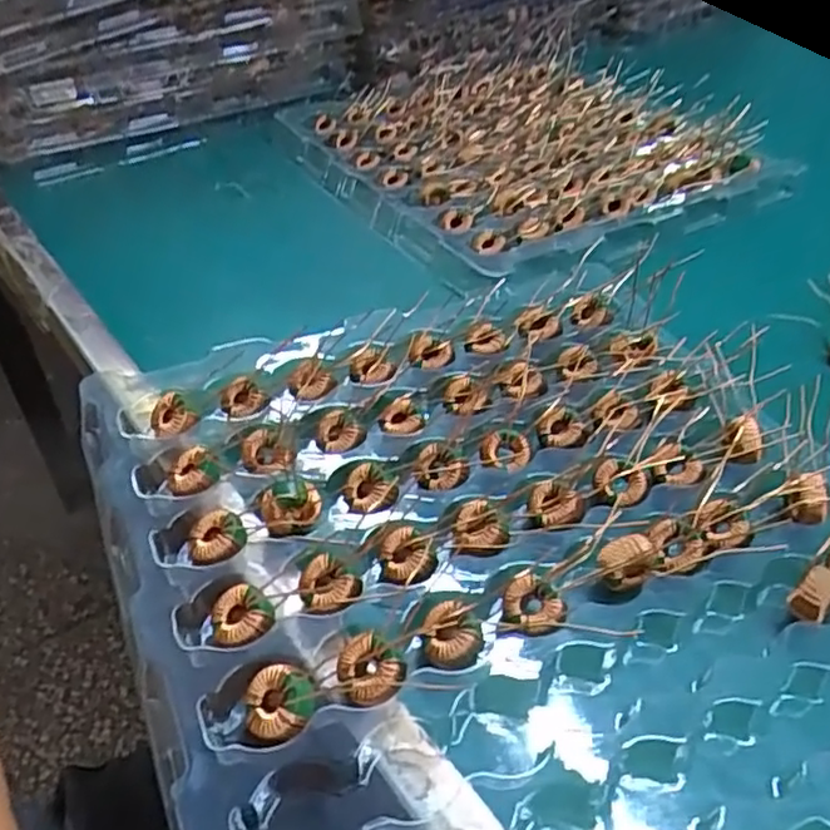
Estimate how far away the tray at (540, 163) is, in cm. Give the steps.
Endpoints: (280, 113), (801, 169)
Real span: about 40.6 cm
Apparent span = sqrt((801 - 280)^2 + (169 - 113)^2) = 524 px
Focal length: about 770 px
Distance = focal length * real span / apparent span = 770 * 40.6 / 524 = 59.7 cm
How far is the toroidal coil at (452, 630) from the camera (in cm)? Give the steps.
Endpoints: (452, 598), (452, 670)
Real span: about 2.5 cm
Apparent span = 670 - 598 = 72 px
Distance = focal length * real span / apparent span = 770 * 2.5 / 72 = 26.7 cm
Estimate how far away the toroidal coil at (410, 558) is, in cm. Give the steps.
Endpoints: (406, 524), (406, 586)
Real span: about 2.3 cm
Apparent span = 586 - 524 = 62 px
Distance = focal length * real span / apparent span = 770 * 2.3 / 62 = 28.6 cm
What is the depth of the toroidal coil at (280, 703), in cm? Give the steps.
Endpoints: (279, 662), (279, 743)
Real span: about 2.6 cm
Apparent span = 743 - 662 = 81 px
Distance = focal length * real span / apparent span = 770 * 2.6 / 81 = 24.7 cm
